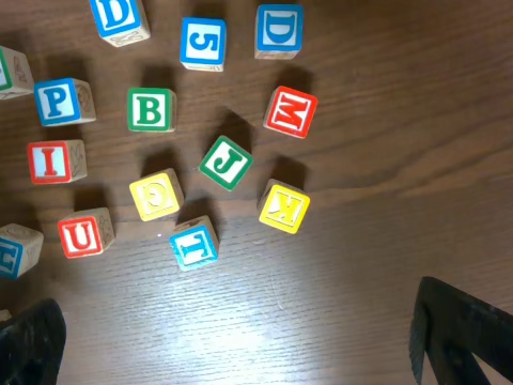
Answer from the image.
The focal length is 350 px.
### If the gripper moved left, as seen from its wrist camera, would that carry it toward the yellow block @ [286, 202]?
no

### A horizontal scan of the image sees the blue-framed block @ [189, 20] before the yellow block @ [286, 202]. At which edge, right or left, does the scan finish?
right

### If this image were a map with north pointing up, which of the blue-framed block @ [189, 20] or the yellow block @ [286, 202] would lie further north?
the blue-framed block

### Plotting raw top-origin pixel (x, y) centers on a standard y-up chart, which point sits nearer the chart's bottom, the yellow block @ [286, 202] or the blue-framed block @ [189, 20]?
the blue-framed block

